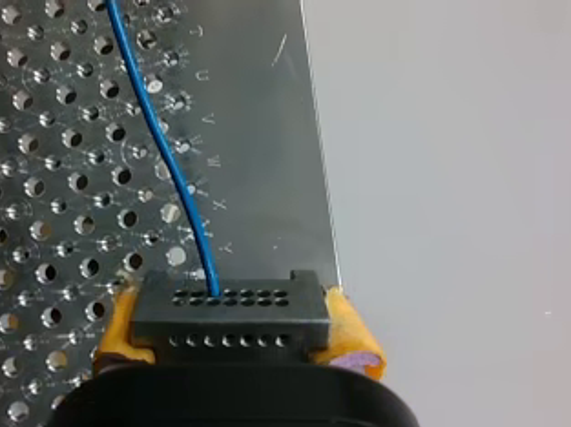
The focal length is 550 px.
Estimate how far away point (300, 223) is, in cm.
25.2
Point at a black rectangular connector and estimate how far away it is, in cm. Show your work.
Location: (263, 323)
Opposite edges: (134, 316), (327, 316)
Span in pixels = 327 - 134 = 193 px
Actual span ≈ 4.3 cm
Distance = focal length × actual span / span in pixels = 550 × 4.3 / 193 = 12.3 cm
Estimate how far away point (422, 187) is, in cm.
25.6
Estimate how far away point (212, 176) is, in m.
0.253
